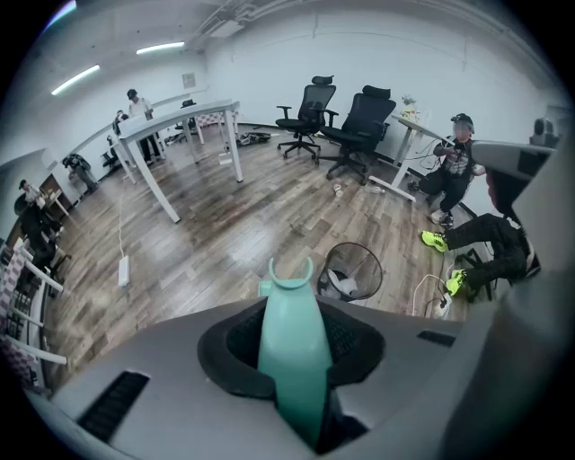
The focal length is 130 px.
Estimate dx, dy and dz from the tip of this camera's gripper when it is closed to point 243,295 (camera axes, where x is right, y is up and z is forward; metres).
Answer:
(-0.238, -0.288, 0.536)

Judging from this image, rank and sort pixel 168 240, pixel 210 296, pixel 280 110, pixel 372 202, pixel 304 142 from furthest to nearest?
pixel 280 110 > pixel 304 142 > pixel 372 202 > pixel 168 240 > pixel 210 296

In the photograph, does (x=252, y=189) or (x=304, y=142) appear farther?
(x=304, y=142)

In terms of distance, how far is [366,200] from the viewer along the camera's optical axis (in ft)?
3.841

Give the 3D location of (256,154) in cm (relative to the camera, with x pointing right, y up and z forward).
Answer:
(-45.6, 108.1, 178.2)

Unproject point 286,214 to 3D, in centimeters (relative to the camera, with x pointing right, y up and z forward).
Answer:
(-1.5, 11.7, 102.0)

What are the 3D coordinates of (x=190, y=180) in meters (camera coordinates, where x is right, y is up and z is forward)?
(-1.174, 0.600, 1.377)

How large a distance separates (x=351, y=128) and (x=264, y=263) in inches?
69.70

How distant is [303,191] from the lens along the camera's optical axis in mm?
1208

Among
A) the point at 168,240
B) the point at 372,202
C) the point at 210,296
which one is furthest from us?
the point at 372,202

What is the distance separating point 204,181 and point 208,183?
0.116 m

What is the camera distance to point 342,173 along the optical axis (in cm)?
148.3

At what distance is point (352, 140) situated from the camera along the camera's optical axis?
103.2 cm

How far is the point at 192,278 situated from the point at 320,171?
5.195 ft

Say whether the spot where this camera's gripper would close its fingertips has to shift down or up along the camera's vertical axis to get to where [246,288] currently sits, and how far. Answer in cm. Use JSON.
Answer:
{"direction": "down", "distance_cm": 26.2}

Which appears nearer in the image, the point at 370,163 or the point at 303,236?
the point at 303,236

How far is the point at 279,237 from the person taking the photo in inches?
34.73

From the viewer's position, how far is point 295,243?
857mm

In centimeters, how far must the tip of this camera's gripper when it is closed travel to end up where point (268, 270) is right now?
66.1

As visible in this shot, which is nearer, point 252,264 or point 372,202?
point 252,264

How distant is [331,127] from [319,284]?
5.427 ft

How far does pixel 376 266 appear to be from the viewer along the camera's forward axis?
492 millimetres

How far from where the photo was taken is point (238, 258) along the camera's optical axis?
77.7 centimetres

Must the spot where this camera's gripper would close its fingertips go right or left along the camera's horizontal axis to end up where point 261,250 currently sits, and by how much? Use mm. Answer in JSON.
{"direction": "left", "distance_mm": 169}

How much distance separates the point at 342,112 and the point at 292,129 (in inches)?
55.30

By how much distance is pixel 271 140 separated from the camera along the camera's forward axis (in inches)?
88.74

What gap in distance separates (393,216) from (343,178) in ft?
2.230
